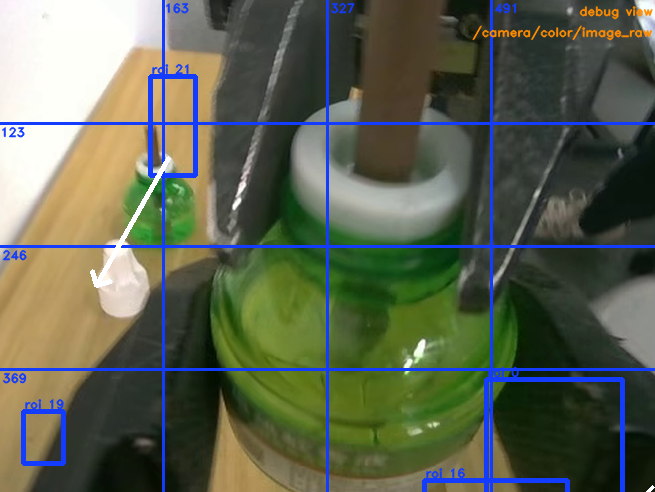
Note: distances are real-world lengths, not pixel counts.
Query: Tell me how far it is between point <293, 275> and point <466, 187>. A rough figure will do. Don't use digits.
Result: Two centimetres.
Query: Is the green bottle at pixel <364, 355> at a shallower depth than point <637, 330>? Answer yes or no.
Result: Yes.
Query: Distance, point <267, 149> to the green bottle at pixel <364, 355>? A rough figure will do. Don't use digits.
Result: Three centimetres.
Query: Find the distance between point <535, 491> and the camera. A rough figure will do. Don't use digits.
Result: Seven centimetres.
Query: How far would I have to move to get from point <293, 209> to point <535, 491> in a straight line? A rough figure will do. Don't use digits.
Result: Five centimetres.
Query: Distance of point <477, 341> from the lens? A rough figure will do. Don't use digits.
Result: Seven centimetres.
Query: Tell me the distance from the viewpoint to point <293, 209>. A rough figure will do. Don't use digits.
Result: Seven centimetres.
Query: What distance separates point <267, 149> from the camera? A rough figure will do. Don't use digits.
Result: Seven centimetres.
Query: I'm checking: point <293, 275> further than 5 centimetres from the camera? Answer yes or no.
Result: Yes.
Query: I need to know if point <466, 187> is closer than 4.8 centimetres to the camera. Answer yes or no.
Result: No.
